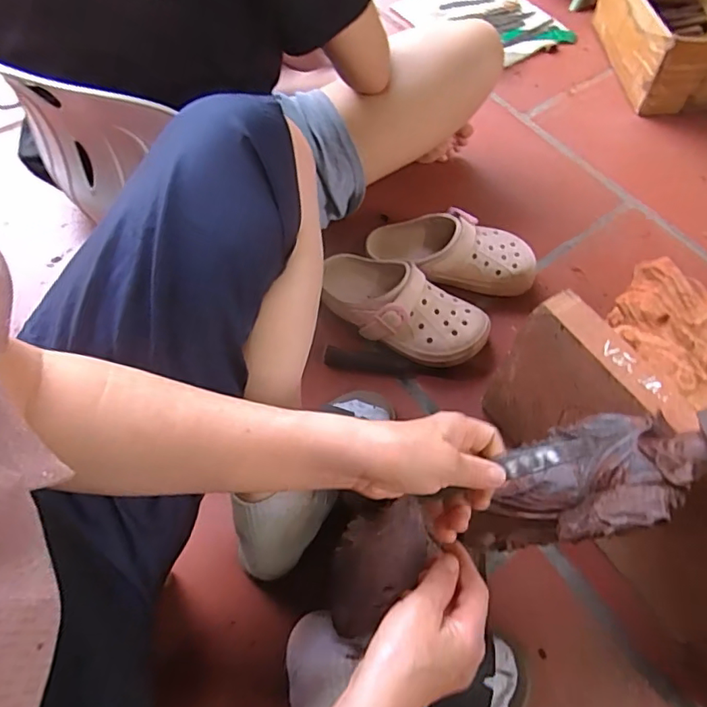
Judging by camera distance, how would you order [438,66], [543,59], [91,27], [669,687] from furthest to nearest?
[543,59] > [438,66] > [669,687] > [91,27]

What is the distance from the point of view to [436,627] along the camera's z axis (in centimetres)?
35.8

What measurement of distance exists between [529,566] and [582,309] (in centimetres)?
30.5

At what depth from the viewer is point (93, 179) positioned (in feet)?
2.175

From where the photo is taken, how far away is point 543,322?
0.500 meters

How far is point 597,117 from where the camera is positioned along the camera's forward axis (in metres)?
0.957

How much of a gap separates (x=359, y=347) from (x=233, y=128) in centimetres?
39.8

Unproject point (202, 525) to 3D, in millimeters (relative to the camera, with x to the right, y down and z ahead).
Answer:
(-162, 185, 620)

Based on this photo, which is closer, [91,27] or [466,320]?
[91,27]

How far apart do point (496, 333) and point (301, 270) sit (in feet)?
1.289

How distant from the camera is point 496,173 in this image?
2.890 feet

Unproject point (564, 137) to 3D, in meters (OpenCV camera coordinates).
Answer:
(0.408, -0.418, 0.965)

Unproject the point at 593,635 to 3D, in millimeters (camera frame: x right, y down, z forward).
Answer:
(256, 297, 570)

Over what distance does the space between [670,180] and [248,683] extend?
0.982 m

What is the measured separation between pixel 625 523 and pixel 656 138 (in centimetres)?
84.9

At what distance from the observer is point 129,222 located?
37.5 cm

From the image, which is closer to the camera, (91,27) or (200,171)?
(200,171)

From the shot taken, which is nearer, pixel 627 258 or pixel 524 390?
pixel 524 390

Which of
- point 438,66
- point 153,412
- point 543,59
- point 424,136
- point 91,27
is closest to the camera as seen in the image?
point 153,412

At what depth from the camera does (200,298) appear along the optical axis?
38.2 cm

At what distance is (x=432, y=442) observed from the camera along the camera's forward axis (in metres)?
0.370

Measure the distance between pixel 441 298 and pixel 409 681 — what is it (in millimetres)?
468

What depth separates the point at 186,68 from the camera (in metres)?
0.522
